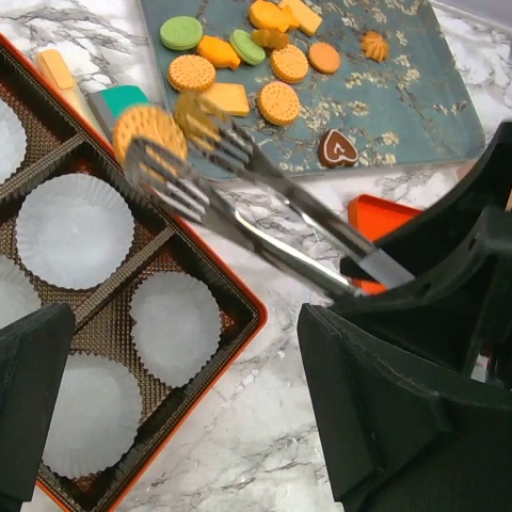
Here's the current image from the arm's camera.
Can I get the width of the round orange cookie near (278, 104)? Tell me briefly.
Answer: Roughly 48 mm.
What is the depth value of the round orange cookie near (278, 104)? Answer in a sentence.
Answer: That's 446 mm.
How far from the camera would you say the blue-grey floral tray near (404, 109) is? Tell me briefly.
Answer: Looks like 543 mm.
